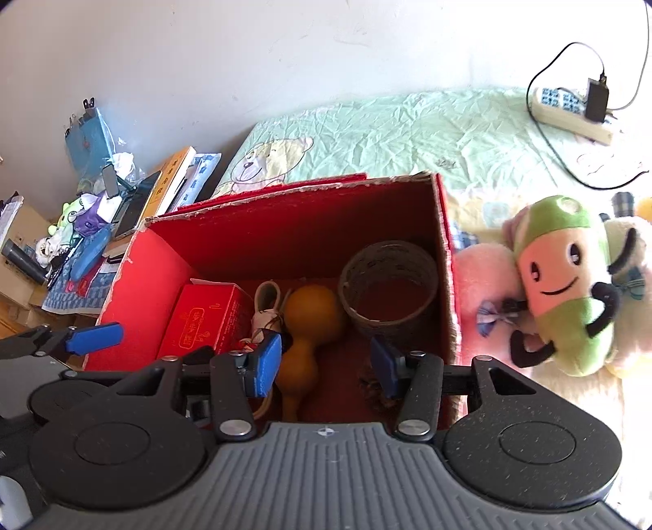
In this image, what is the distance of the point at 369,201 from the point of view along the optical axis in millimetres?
226

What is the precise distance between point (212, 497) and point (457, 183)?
39.3 cm

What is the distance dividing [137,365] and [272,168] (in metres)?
0.365

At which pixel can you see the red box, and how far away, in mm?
(446,261), 154 mm

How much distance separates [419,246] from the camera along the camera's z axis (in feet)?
0.811

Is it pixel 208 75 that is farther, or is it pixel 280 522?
pixel 208 75

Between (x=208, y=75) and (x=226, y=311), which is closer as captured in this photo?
(x=226, y=311)

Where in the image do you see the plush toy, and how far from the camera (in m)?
[562,285], 0.150 m

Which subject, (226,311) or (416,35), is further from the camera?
(416,35)

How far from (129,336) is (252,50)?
546 mm

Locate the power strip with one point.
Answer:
[571, 110]

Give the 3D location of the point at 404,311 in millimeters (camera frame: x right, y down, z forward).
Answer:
(74, 45, 280)

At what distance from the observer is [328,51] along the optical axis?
470 mm

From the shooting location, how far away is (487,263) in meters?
0.203

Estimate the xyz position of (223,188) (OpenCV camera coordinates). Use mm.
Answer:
(-180, -134, 502)

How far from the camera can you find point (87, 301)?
1.614 ft

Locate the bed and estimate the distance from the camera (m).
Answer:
(408,135), 0.439 m

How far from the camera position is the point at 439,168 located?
0.377 meters

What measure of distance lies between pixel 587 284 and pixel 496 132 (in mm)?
344

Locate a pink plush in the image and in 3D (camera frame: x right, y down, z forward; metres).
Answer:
(485, 281), at (0.115, 0.013, 0.198)

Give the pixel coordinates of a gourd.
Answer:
[306, 326]

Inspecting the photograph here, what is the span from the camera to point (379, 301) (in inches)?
11.52

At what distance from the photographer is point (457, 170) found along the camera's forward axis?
1.200 ft
